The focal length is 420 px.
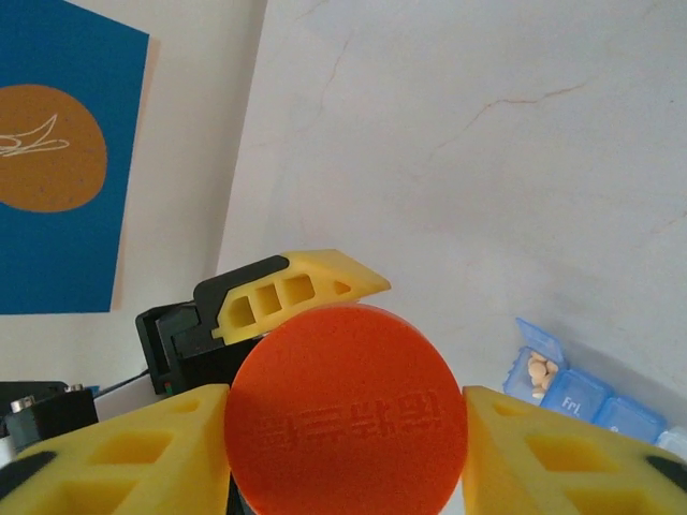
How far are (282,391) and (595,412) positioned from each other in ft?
0.788

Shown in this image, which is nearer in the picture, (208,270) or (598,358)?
(598,358)

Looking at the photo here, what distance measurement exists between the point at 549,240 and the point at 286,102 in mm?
388

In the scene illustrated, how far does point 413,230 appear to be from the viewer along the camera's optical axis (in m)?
0.385

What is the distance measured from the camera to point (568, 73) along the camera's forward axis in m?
0.294

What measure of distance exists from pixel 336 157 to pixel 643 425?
359 millimetres

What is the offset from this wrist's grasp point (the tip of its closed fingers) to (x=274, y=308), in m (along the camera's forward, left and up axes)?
(0.063, 0.026, 0.015)

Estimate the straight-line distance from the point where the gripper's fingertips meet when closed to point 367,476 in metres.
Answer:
0.015

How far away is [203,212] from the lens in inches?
27.54

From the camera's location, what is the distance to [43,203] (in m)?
0.556

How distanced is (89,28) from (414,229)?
1.648 feet

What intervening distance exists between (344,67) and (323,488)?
46.7 cm

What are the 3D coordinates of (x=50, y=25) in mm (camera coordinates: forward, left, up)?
(516, 358, 287)

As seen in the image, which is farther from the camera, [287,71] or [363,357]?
[287,71]

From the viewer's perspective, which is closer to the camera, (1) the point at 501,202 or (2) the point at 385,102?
(1) the point at 501,202

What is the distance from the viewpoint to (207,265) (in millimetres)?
727

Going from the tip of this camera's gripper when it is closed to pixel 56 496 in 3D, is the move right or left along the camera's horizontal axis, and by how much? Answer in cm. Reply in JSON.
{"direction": "left", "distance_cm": 4.1}

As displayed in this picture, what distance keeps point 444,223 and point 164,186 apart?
1.545ft

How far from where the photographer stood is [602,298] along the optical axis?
27.0 cm

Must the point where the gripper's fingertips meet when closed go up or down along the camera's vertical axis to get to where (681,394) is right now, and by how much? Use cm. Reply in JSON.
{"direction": "down", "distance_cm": 4.4}

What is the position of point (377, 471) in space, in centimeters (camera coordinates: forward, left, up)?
(8.4, -0.7, -4.3)

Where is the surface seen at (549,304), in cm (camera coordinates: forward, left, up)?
(29.4, -14.5, -3.3)

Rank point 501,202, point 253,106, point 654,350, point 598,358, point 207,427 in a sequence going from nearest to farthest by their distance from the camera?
1. point 207,427
2. point 654,350
3. point 598,358
4. point 501,202
5. point 253,106

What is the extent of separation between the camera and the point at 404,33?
41.0 centimetres

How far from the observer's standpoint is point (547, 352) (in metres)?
0.266

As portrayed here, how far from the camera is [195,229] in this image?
698 mm

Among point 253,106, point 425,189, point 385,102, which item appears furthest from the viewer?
point 253,106
